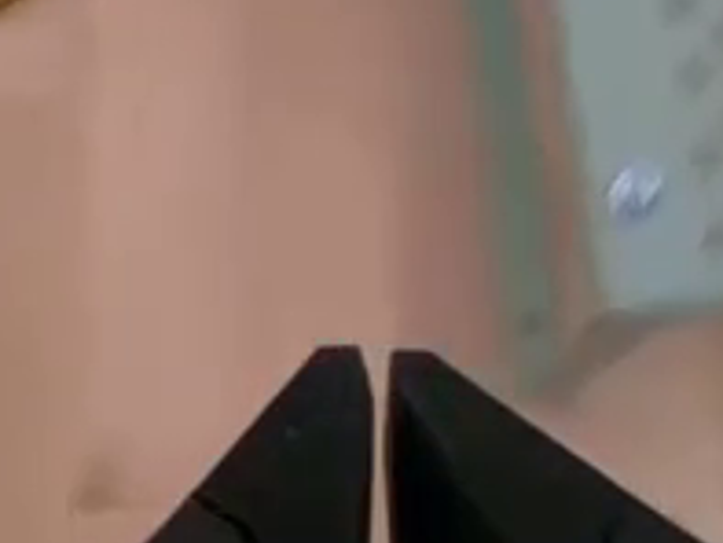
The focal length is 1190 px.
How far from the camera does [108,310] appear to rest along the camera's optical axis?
0.36m

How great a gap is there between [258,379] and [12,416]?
7.5cm

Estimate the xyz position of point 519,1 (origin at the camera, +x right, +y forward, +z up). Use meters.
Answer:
(0.050, 0.382, 0.087)

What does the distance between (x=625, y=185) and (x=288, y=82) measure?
0.17 metres

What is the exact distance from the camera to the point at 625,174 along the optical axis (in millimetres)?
229

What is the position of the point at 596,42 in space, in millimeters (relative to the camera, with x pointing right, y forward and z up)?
(45, 234, 45)

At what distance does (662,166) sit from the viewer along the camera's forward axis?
0.23 m

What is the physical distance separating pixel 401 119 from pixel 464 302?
2.40 inches

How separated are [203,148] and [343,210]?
48 mm

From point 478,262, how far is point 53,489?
0.14m

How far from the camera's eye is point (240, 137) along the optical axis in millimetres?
372

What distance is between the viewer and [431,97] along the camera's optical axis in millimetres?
376

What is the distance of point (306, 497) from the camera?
0.08 metres

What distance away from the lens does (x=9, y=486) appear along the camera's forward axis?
0.35m

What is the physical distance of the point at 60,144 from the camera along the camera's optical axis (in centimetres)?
37.1

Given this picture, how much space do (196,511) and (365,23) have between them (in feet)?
1.06

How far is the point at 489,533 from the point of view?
7.5cm

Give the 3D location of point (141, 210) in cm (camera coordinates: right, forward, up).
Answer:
(-6.9, 36.7, 1.9)
